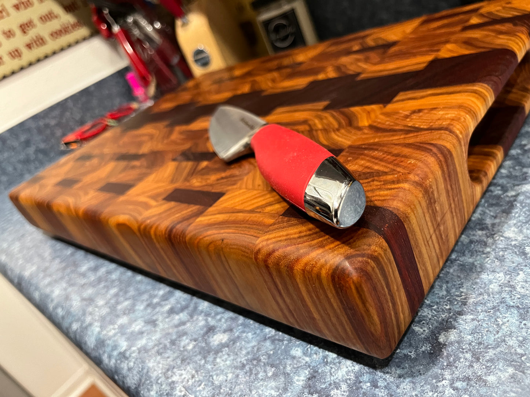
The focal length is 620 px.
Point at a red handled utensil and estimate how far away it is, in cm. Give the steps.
Position in the image: (290, 166)
Edge pixels: (214, 115), (361, 212)
Size in the image = √((361 - 214)² + (212 - 115)²) = 176 px
Real size ≈ 10.1 cm
Depth = focal length × real size / size in the image = 620 × 10.1 / 176 = 35.6 cm
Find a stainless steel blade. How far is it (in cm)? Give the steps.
Position in the image: (233, 131)
Edge pixels: (220, 156), (244, 110)
Size in the image = √((244 - 220)² + (156 - 110)²) = 52 px
Real size ≈ 4.0 cm
Depth = focal length × real size / size in the image = 620 × 4.0 / 52 = 47.7 cm
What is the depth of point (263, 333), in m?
0.416
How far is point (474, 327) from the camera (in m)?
0.351
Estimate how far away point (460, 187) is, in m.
0.373
